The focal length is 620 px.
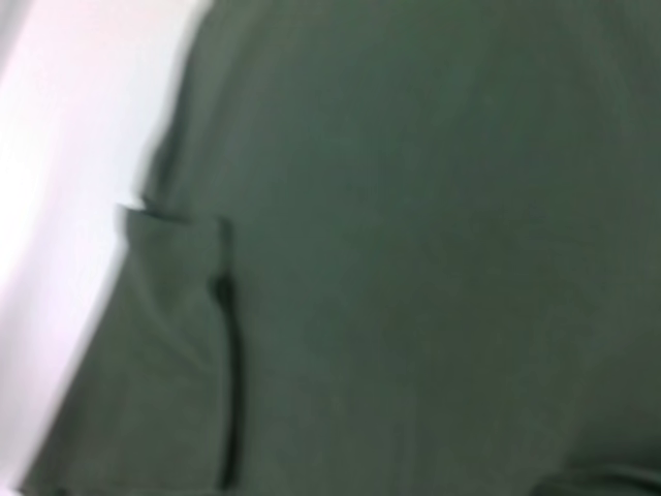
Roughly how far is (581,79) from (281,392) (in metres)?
0.240

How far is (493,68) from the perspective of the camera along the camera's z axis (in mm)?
360

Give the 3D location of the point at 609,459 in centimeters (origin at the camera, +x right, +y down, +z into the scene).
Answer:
(11.6, 8.9, 26.7)

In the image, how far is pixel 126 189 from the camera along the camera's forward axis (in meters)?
0.526

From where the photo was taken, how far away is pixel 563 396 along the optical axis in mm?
285

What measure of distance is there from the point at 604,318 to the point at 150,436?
292mm

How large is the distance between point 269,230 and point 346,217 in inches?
2.35

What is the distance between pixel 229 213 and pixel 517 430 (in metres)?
0.245

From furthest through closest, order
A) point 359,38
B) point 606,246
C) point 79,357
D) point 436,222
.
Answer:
point 79,357
point 359,38
point 436,222
point 606,246

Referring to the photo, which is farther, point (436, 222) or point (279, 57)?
point (279, 57)

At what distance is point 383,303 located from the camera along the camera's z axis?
353 millimetres

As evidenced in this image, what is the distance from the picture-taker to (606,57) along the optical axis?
32.4cm

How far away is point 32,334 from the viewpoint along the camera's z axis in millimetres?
540

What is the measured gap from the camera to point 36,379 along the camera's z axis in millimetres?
519

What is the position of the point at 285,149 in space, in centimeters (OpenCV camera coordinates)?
(-3.5, -7.0, 43.4)

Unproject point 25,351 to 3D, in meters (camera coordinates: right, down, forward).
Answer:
(-0.265, 0.087, 0.539)

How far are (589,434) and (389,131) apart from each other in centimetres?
20.6

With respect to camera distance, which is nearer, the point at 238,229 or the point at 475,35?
the point at 475,35

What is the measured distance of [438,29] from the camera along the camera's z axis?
0.391m

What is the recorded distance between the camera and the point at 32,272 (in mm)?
566

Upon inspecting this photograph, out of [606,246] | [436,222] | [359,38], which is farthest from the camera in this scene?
[359,38]

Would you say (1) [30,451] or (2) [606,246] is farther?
(1) [30,451]

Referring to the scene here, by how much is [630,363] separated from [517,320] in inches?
2.09
